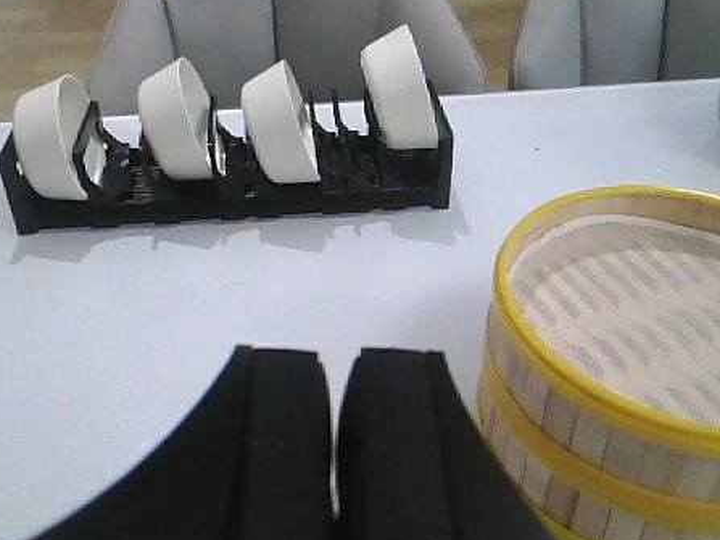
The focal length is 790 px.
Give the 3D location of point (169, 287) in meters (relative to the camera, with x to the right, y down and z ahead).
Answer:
(-0.158, 0.015, 0.656)

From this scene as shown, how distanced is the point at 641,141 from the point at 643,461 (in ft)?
1.692

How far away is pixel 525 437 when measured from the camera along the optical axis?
1.516 feet

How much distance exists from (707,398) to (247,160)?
0.468 metres

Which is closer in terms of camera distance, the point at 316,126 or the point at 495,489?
the point at 495,489

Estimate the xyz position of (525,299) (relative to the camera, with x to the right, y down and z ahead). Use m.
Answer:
(0.104, 0.018, 0.503)

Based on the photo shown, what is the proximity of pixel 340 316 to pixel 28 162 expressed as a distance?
0.304 meters

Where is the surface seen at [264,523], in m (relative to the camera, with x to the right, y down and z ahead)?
(-0.009, 0.024, 0.077)

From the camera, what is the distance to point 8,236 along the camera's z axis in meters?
0.708

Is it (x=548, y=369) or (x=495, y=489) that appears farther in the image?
(x=548, y=369)

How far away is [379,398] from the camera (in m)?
0.099

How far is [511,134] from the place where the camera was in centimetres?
85.3

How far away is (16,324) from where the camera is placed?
2.035 ft

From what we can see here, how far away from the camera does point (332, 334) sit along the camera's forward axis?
2.019 ft

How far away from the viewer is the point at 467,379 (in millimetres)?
581

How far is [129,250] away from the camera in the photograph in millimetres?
693

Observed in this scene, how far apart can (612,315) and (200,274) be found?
33.9 centimetres

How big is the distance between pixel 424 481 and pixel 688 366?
41.9cm

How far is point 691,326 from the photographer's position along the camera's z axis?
0.490 m

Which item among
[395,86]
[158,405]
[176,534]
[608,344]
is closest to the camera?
[176,534]

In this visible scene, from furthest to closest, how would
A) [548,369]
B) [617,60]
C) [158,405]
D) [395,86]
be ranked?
[617,60] > [395,86] > [158,405] > [548,369]

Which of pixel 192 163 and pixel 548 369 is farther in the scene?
pixel 192 163

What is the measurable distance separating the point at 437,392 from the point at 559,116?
2.716 ft
